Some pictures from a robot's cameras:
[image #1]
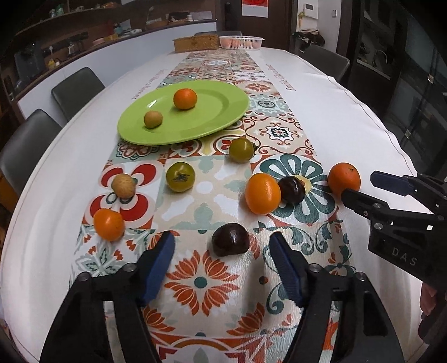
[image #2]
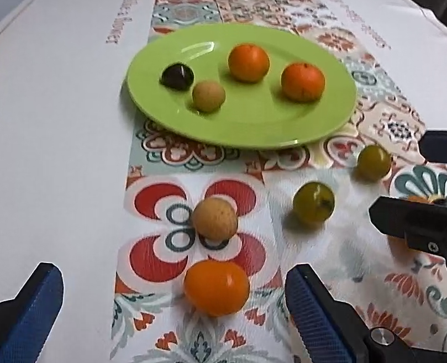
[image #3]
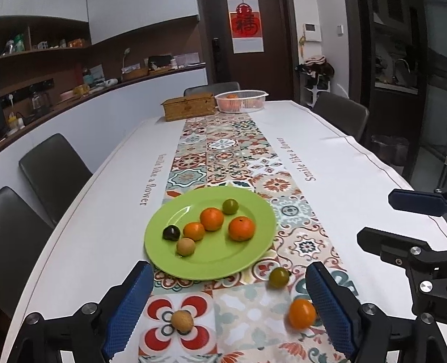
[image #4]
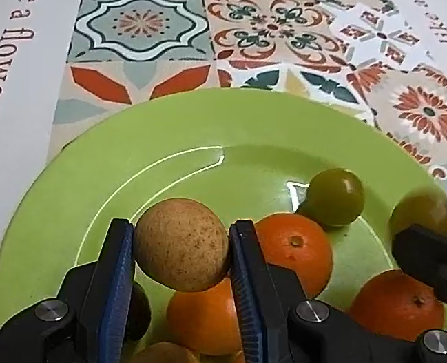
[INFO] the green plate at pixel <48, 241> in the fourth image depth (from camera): 16.3 centimeters
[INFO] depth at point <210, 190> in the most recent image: 20.3 centimeters
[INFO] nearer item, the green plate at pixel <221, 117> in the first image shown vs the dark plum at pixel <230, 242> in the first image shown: The dark plum
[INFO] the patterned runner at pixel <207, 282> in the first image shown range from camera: 11.9 centimeters
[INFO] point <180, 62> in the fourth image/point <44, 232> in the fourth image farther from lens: Point <180, 62> in the fourth image
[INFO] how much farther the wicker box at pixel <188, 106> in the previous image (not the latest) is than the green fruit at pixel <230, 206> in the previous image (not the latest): 65.0 centimeters
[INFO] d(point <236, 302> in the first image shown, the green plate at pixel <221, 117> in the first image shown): 21.9 centimeters
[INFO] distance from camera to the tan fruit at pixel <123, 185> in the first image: 15.3 centimeters
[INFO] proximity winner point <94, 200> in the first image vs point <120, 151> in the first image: Point <94, 200> in the first image
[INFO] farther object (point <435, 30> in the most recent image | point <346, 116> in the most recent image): Point <435, 30> in the most recent image
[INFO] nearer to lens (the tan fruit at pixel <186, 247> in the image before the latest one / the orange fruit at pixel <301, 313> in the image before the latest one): The orange fruit
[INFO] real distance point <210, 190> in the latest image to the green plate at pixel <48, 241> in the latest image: 7.9 centimeters
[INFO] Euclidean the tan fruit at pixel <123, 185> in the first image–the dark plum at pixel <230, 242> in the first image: 11.8 centimeters
